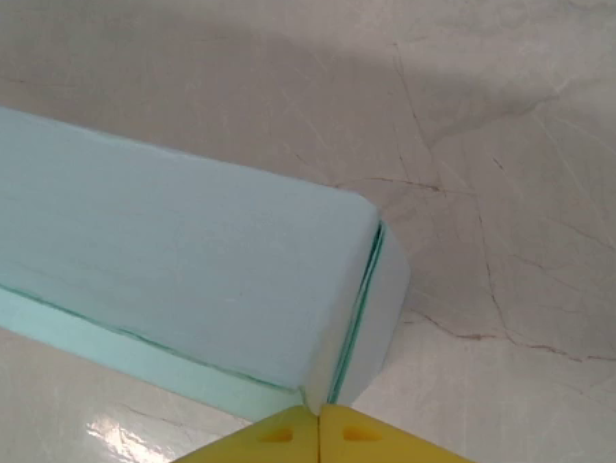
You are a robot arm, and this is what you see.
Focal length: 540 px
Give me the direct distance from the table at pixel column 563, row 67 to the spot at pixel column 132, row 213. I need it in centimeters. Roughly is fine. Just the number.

16

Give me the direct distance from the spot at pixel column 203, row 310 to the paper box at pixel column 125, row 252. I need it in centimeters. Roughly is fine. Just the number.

2

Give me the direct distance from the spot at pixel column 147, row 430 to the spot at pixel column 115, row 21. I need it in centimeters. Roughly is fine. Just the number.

17

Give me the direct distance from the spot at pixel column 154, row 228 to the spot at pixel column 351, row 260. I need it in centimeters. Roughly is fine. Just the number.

4

